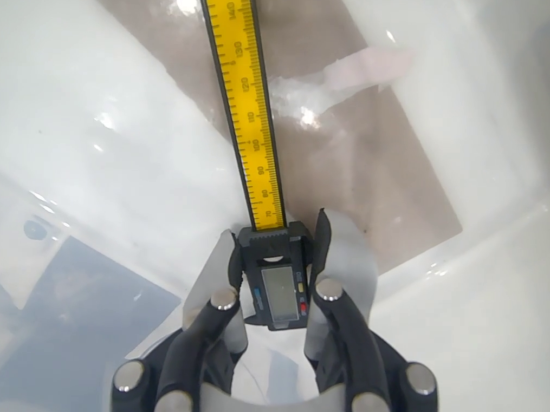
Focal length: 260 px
The grey display @ [280, 292] or the caliper @ [243, 98]: which one is farther away from the camera?
Answer: the grey display
